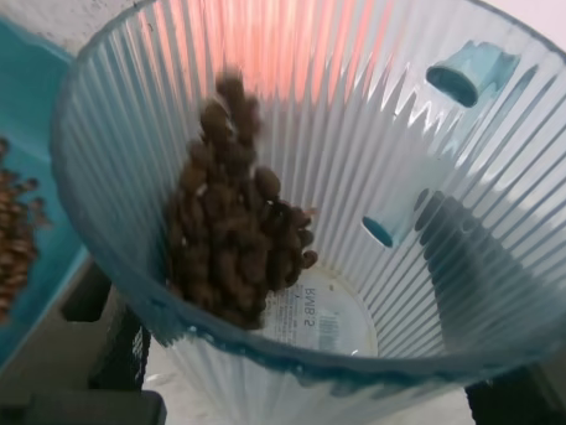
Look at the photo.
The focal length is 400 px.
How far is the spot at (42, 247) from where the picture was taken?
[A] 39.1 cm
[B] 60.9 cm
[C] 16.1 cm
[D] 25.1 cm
D
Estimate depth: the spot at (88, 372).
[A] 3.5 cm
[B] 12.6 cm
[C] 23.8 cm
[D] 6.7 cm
D
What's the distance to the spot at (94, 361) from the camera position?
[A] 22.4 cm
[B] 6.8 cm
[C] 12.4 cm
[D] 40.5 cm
B
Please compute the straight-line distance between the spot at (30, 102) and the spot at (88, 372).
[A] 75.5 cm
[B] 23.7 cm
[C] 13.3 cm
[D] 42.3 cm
B
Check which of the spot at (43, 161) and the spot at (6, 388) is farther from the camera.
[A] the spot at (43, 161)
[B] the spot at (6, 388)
A
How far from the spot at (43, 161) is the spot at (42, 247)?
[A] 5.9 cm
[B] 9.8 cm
A
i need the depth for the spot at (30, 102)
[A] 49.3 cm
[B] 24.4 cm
B
